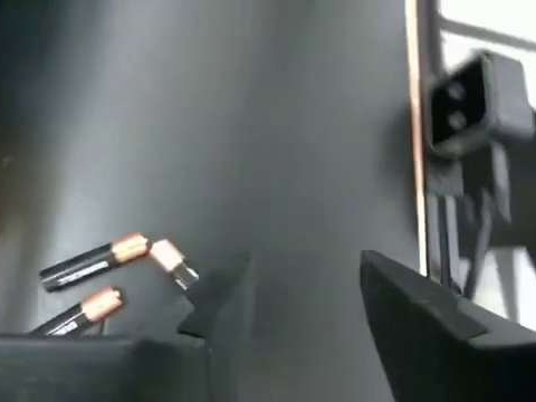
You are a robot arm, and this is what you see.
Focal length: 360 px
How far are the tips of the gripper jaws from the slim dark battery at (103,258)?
10.3 cm

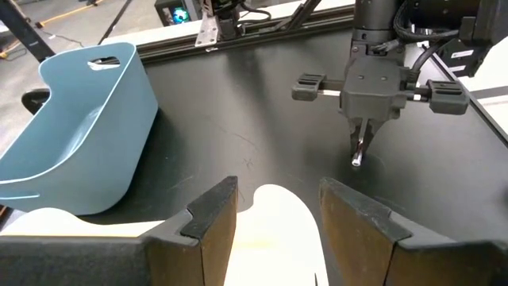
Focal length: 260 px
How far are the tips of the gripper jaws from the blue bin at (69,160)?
27.2 cm

